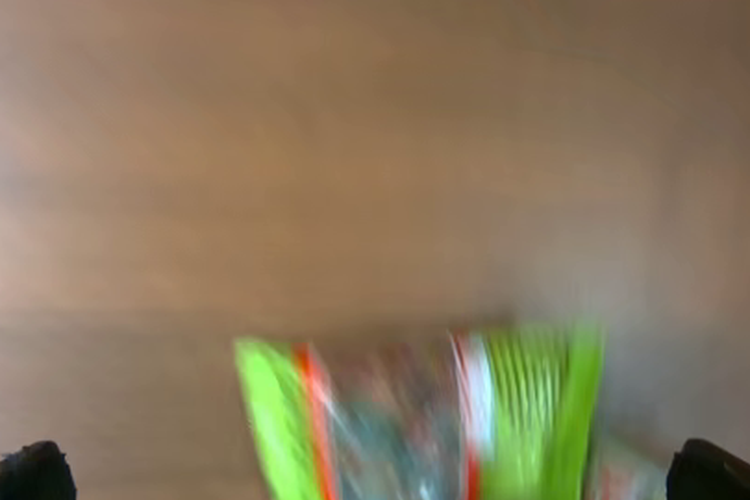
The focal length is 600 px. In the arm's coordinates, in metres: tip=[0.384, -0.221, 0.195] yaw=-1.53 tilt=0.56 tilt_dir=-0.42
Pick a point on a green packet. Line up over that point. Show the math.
Green packet: at (423, 434)
Going straight down, the gripper lands at: (257, 347)
Error right in the image ~ 0.084 m
Error up in the image ~ -0.046 m
Image right, in the arm's axes = (cos(yaw), sin(yaw)) = (cos(-1.53), sin(-1.53)) = (0.041, -0.999)
Image up, in the arm's axes = (-sin(yaw), cos(yaw)) = (0.999, 0.041)
Move = error right * image right + error up * image up = 0.084 * (0.041, -0.999) + (-0.046) * (0.999, 0.041) = (-0.043, -0.086) m
New position = tip + move = (0.384, -0.221) + (-0.043, -0.086) = (0.341, -0.307) m
Distance to move = sqrt((-0.043)**2 + (-0.086)**2) = 0.096 m
Already lined up (within 0.02 m)? 0.096 >= 0.02, so no
